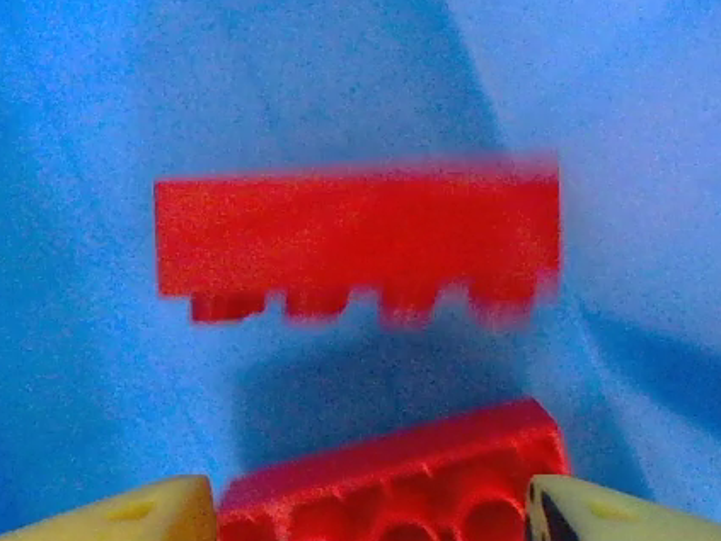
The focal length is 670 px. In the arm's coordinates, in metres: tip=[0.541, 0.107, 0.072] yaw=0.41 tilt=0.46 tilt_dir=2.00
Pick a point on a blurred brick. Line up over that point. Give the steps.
Blurred brick: at (358, 248)
Spot straight below the gripper: (369, 458)
Offset right in the picture ≈ -0.001 m
Offset up in the picture ≈ 0.036 m
Picture right, in the arm's axes = (cos(yaw), sin(yaw)) = (cos(0.41), sin(0.41)) = (0.917, 0.399)
Picture up, in the arm's axes = (-sin(yaw), cos(yaw)) = (-0.399, 0.917)
Move = offset right × picture right + offset up × picture up = -0.001 × (0.917, 0.399) + 0.036 × (-0.399, 0.917) = (-0.015, 0.033) m
New position = tip + move = (0.541, 0.107) + (-0.015, 0.033) = (0.526, 0.140) m
Length of the move = √((-0.015)² + 0.033²) = 0.036 m
Lined up to begin with (within 0.02 m)? 0.036 ≥ 0.02, so no
